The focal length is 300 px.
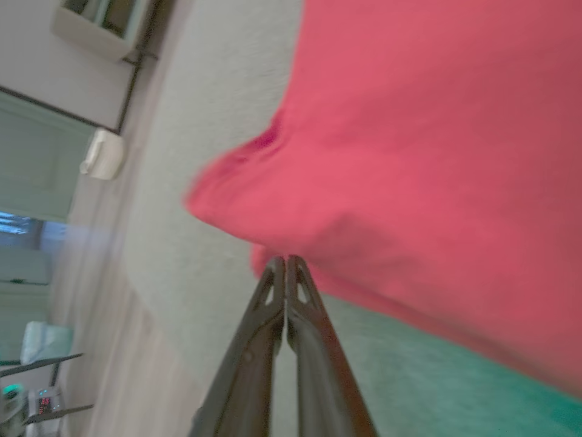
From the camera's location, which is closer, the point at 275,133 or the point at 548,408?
the point at 548,408

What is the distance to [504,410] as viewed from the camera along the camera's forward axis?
0.283 feet

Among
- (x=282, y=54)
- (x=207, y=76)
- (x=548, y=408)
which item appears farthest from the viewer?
(x=207, y=76)

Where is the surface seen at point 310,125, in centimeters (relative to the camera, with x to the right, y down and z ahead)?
(0.8, -3.8, 12.8)

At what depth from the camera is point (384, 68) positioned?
0.358ft

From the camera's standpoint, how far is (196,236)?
26.5cm

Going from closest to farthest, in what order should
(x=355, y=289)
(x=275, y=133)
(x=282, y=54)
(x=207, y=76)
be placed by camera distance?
(x=355, y=289) < (x=275, y=133) < (x=282, y=54) < (x=207, y=76)

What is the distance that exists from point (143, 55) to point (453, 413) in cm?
222.8

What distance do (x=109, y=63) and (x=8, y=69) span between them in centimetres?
51.9

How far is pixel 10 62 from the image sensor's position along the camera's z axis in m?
1.58

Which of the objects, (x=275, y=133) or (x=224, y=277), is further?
(x=224, y=277)

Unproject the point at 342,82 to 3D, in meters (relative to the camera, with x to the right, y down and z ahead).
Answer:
(0.020, -0.054, 0.124)

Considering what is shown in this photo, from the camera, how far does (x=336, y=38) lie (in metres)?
0.13

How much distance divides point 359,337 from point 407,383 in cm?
2.5

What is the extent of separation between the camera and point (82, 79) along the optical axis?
1790 mm

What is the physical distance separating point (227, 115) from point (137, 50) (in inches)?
76.72

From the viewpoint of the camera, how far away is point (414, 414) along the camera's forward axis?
106mm

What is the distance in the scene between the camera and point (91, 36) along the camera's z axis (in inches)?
65.69

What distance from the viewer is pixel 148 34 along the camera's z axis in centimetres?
177.1

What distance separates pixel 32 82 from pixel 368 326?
2305 millimetres

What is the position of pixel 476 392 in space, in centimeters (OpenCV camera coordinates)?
(6.1, 5.7, 9.3)

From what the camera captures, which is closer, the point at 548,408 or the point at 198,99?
the point at 548,408

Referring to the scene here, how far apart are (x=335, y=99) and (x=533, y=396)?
0.390ft
